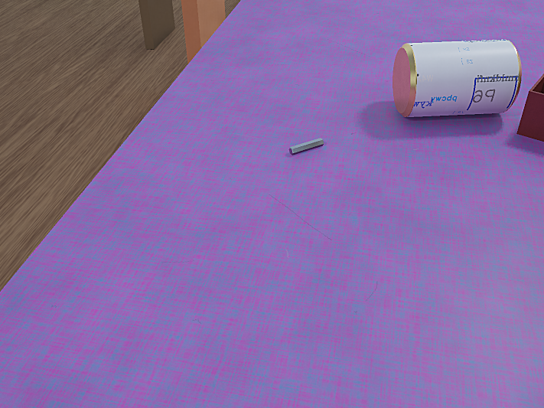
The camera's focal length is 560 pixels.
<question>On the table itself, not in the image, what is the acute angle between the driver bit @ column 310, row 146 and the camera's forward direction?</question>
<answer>62°</answer>
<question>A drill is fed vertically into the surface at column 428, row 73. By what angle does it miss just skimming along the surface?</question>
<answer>34°</answer>
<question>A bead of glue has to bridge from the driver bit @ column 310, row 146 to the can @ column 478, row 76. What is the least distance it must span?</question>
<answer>9.4 centimeters</answer>
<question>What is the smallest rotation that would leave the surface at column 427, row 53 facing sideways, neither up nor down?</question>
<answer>67°</answer>
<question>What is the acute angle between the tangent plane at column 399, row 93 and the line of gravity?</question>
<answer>0°</answer>
